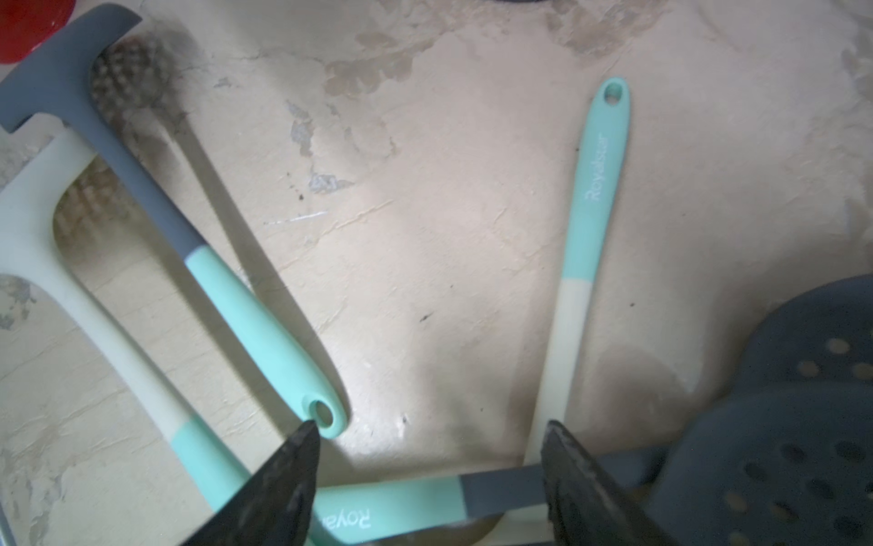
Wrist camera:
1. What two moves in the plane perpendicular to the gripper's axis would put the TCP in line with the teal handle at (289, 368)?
7.1 cm left, then 2.0 cm down
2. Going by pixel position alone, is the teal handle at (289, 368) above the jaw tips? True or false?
True
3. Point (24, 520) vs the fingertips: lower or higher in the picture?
Lower
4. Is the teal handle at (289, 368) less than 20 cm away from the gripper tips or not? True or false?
True
